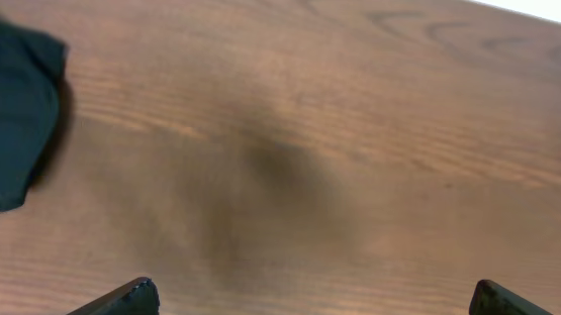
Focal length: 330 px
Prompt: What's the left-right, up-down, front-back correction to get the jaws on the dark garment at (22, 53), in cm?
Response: 27.3 to the left; 4.5 up; 25.9 forward

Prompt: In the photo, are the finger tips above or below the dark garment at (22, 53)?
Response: below

